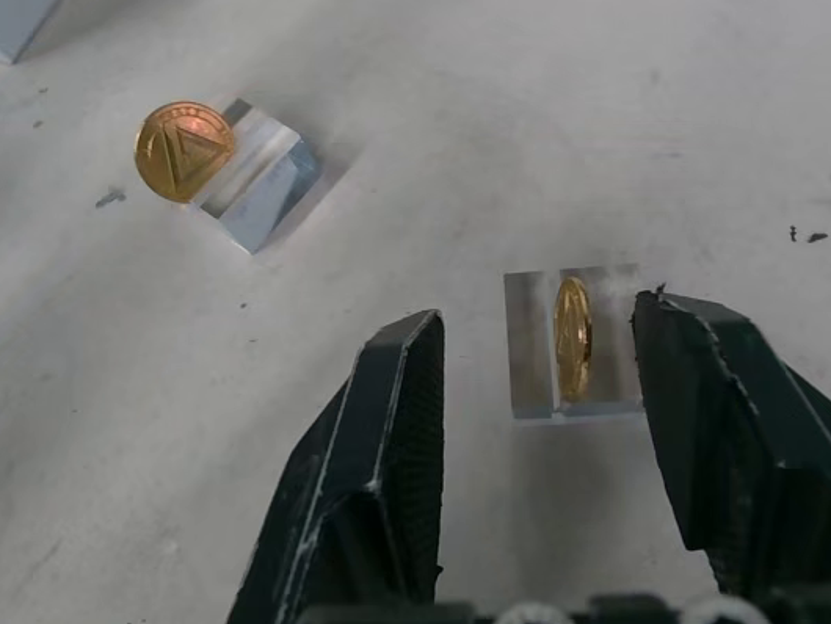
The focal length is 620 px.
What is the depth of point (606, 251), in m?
0.141
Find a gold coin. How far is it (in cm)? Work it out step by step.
Location: (187, 140)
Edge pixels: (146, 182), (214, 110)
Span in the image = √((214 − 146)² + (182 − 110)²) = 99 px
Real span ≈ 2.3 cm
Distance from the camera = focal length × real span ÷ span in the image = 620 × 2.3 ÷ 99 = 14.4 cm
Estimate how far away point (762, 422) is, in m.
0.064
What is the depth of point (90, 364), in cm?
14.1
